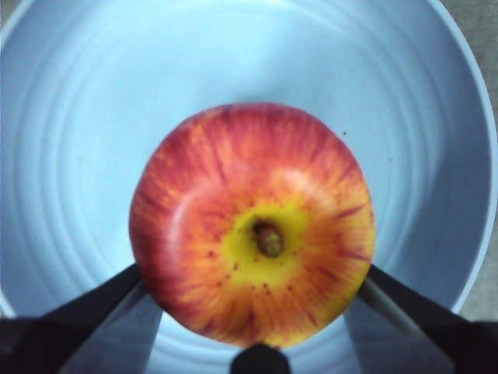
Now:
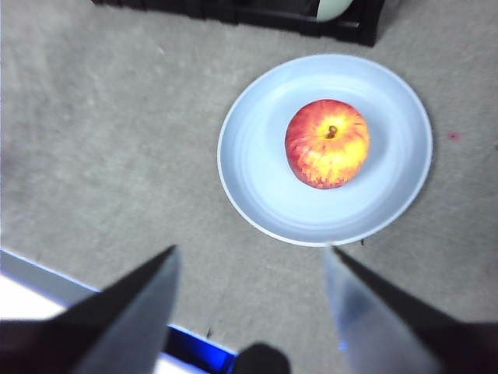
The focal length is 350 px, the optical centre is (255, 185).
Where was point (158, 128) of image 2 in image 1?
out of view
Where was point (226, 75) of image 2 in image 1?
out of view
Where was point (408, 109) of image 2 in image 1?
[435, 60]
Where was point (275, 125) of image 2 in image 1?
[124, 103]
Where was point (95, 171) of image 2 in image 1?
out of view
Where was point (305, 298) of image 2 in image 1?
out of view
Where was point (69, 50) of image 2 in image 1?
out of view
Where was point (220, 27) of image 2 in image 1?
out of view
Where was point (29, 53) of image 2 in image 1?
out of view
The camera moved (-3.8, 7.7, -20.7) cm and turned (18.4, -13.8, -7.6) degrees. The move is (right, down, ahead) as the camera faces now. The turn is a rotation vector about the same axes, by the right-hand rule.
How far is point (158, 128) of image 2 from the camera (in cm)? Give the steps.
Same point in image 1: out of view, so can't triangulate
Depth by eye ≈ 41.1 cm
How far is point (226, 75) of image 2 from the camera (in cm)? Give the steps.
Same point in image 1: out of view, so can't triangulate
Depth by eye ≈ 41.5 cm
